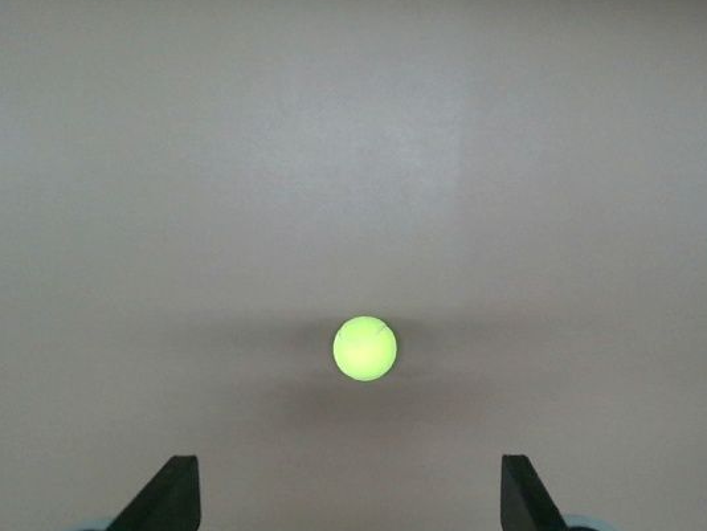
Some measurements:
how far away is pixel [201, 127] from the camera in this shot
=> About 53.8 cm
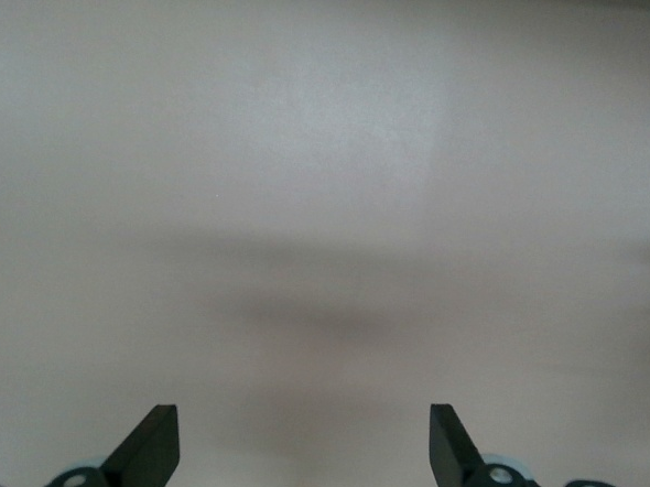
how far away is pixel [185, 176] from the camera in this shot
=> About 54.7 cm
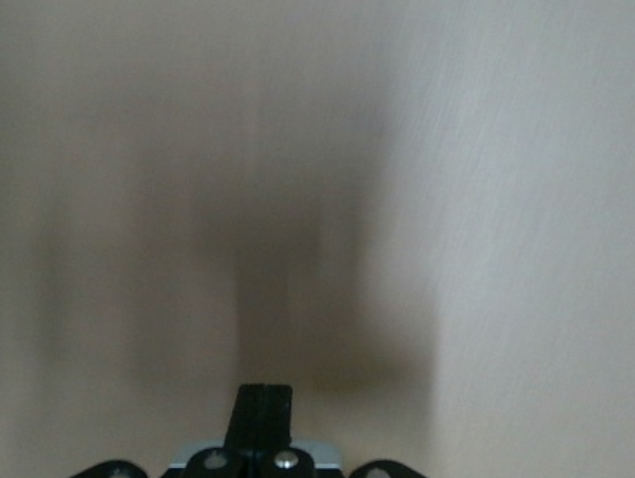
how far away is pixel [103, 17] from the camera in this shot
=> About 14.2 cm
